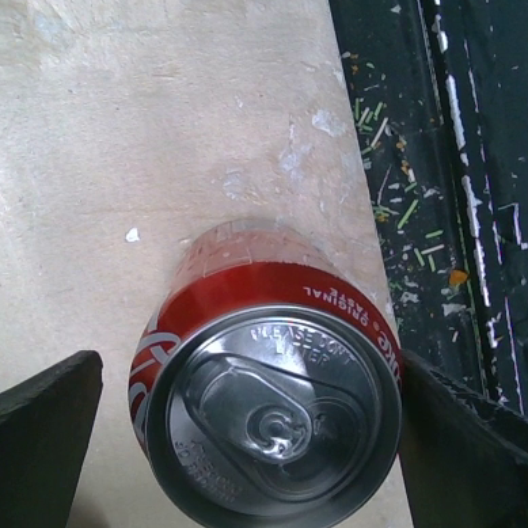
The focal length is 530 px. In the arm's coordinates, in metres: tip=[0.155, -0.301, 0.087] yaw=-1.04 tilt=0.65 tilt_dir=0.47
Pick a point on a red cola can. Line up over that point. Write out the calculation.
Red cola can: at (264, 391)
Spot straight below the gripper: (243, 363)
Error right in the image: about 0.004 m
Error up in the image: about 0.009 m (measured parallel to the ground, though from here the point appears below the landing spot)
Image right, in the arm's axes = (cos(yaw), sin(yaw)) = (cos(-1.04), sin(-1.04)) = (0.506, -0.862)
Image up, in the arm's axes = (-sin(yaw), cos(yaw)) = (0.862, 0.506)
Move = error right * image right + error up * image up = 0.004 * (0.506, -0.862) + 0.009 * (0.862, 0.506) = (0.010, 0.001) m
New position = tip + move = (0.155, -0.301) + (0.010, 0.001) = (0.165, -0.300) m
Distance to move = sqrt(0.010^2 + 0.001^2) = 0.010 m
Lined up to begin with (within 0.02 m)? 0.010 < 0.02, so yes
